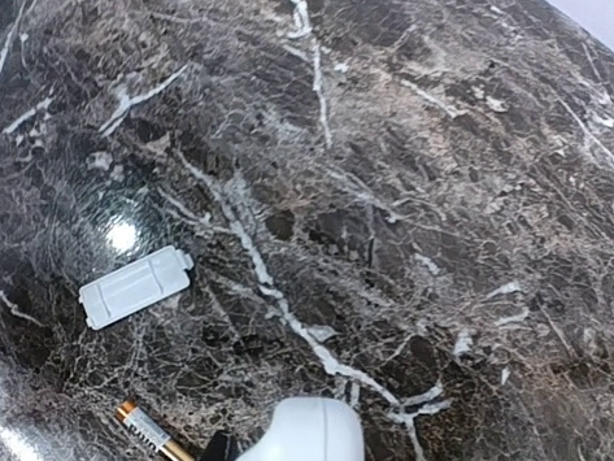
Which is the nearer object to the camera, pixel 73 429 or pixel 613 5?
pixel 73 429

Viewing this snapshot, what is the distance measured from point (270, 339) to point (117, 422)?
8.6cm

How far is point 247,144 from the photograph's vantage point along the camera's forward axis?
24.7 centimetres

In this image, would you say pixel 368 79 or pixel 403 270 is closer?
pixel 403 270

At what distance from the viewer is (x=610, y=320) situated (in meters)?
0.23

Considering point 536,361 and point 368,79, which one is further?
point 368,79

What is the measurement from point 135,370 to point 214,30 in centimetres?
22.1

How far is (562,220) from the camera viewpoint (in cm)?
25.2

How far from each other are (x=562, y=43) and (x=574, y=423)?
29.9 cm

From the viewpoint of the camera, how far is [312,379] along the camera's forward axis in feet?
0.67

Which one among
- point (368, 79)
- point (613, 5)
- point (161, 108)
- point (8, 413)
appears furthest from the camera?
point (613, 5)

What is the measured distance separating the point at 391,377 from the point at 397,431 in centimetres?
2.8

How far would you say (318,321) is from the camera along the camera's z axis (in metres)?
0.22

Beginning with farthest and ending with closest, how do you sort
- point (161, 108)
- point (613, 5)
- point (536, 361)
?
point (613, 5) → point (161, 108) → point (536, 361)

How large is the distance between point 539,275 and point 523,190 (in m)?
0.06

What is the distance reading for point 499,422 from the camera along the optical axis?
0.672 ft

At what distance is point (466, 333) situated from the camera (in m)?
0.22

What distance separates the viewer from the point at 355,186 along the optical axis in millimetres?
245

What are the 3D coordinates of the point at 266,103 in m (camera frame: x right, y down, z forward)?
(-0.024, -0.076, 0.259)

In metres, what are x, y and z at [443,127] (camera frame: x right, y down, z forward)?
(0.086, -0.064, 0.267)

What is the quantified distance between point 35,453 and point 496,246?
0.893 feet

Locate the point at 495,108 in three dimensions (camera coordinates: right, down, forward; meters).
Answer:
(0.129, -0.082, 0.278)

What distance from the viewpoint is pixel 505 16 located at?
31.9 cm
